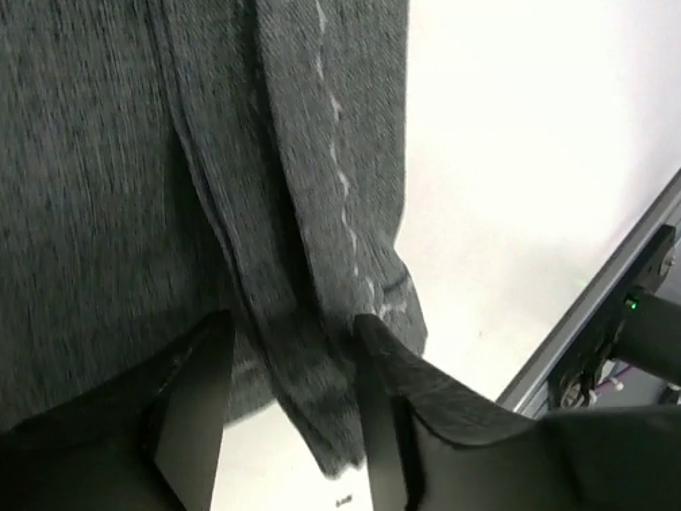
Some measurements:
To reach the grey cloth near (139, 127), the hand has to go left.
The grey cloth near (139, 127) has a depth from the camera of 12 cm.
